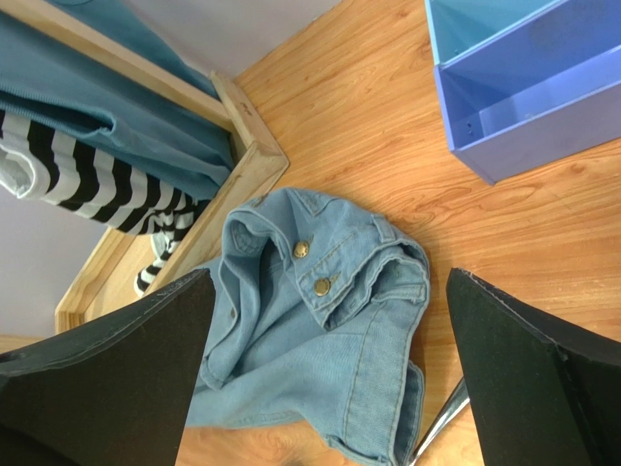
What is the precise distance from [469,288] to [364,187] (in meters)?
0.32

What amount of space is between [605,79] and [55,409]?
36.8 cm

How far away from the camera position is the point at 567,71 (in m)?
0.31

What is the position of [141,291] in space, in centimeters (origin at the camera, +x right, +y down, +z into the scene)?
(-24.3, 8.5, 61.4)

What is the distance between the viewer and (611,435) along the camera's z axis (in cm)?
6.0

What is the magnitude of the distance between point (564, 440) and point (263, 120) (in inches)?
22.82

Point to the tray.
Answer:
(592, 92)

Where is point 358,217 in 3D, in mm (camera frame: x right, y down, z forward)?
(46, -15, 394)

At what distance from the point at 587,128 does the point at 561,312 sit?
0.12 m

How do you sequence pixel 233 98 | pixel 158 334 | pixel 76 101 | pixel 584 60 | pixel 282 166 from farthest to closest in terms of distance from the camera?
pixel 233 98, pixel 282 166, pixel 76 101, pixel 584 60, pixel 158 334

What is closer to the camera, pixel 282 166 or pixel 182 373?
pixel 182 373

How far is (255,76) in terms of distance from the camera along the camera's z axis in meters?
0.66

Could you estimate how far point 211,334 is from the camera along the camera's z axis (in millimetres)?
483

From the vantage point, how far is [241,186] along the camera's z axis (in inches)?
20.39

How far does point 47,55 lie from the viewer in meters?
0.41

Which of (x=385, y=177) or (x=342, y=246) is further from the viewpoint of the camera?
(x=385, y=177)

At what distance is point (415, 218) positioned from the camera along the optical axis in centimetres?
37.7

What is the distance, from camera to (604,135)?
10.70 inches
